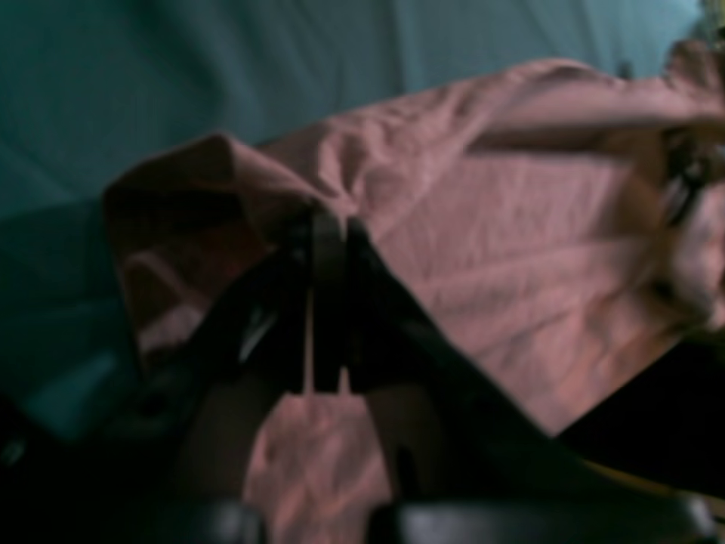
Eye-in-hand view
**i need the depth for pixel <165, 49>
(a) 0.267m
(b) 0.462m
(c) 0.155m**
c

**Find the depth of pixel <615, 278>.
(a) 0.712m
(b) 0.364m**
b

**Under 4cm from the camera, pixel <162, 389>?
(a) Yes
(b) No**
b

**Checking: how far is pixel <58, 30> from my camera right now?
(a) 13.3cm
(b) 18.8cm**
a

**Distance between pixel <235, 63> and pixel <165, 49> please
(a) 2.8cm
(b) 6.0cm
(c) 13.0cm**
a

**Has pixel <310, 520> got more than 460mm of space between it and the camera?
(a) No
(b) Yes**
a

